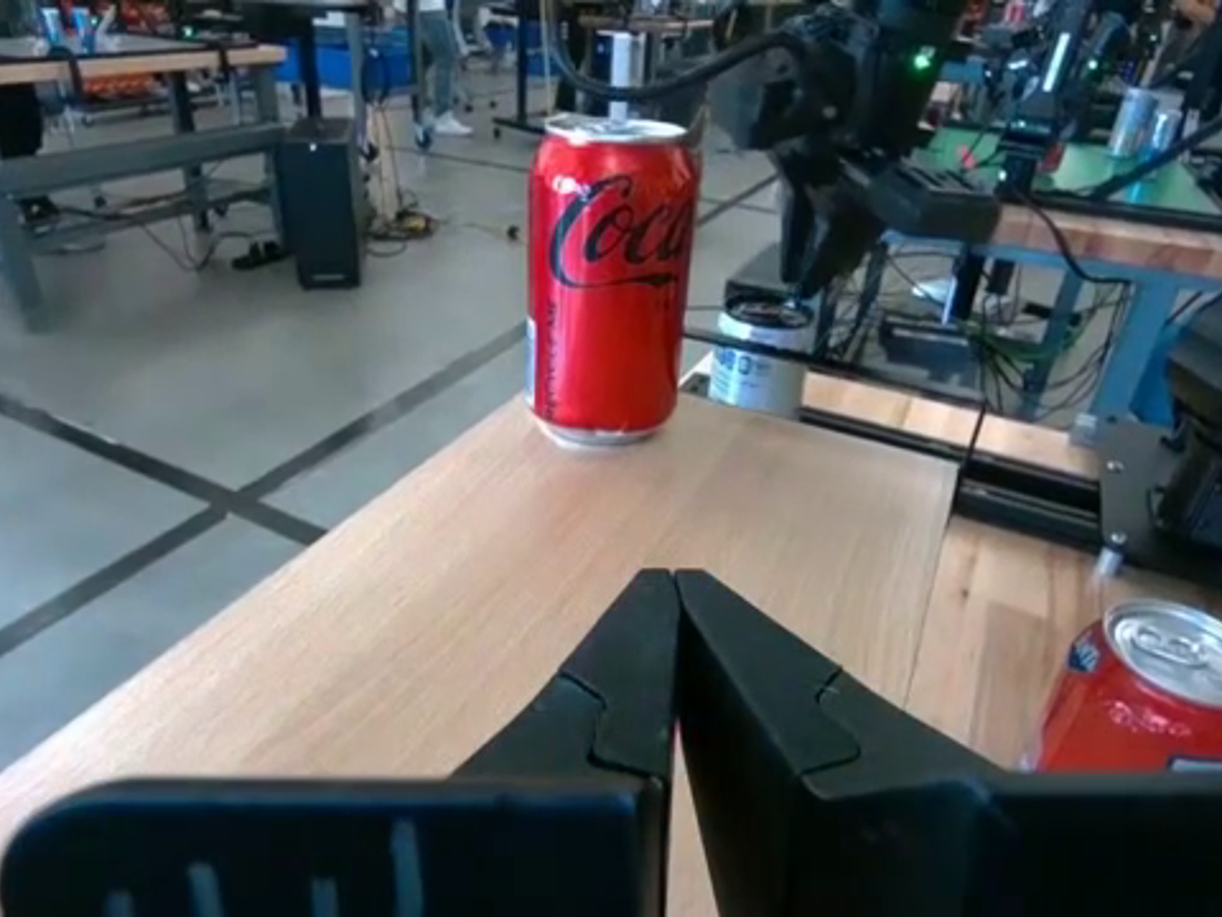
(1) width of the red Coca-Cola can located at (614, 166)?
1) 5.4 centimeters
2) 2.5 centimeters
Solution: 1) 5.4 centimeters
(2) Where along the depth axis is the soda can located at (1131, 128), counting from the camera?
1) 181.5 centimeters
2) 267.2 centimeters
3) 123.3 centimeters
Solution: 1) 181.5 centimeters
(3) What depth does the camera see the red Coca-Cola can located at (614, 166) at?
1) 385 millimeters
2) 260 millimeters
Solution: 2) 260 millimeters
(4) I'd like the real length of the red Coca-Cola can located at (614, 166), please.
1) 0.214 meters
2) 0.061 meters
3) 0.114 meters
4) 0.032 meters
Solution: 3) 0.114 meters
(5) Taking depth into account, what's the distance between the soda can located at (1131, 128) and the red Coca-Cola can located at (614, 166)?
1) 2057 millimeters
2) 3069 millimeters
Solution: 1) 2057 millimeters
